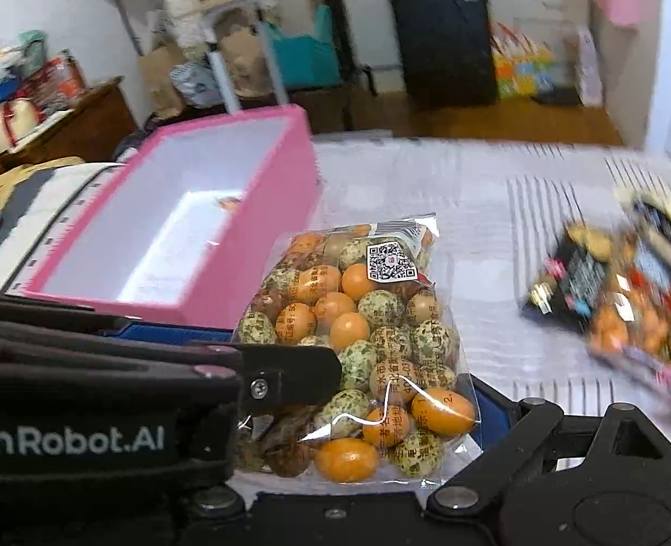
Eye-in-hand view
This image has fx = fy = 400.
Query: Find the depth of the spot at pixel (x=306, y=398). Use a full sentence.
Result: The estimated depth of the spot at pixel (x=306, y=398) from the camera is 11.3 cm.
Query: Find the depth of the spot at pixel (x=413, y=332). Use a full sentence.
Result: The estimated depth of the spot at pixel (x=413, y=332) from the camera is 13.4 cm.
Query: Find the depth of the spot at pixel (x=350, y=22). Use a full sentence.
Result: The estimated depth of the spot at pixel (x=350, y=22) from the camera is 147.6 cm.
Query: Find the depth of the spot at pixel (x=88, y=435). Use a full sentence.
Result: The estimated depth of the spot at pixel (x=88, y=435) from the camera is 4.8 cm.
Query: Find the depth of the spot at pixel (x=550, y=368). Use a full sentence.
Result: The estimated depth of the spot at pixel (x=550, y=368) from the camera is 25.9 cm.
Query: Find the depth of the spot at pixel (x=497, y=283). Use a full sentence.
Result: The estimated depth of the spot at pixel (x=497, y=283) from the camera is 32.8 cm.
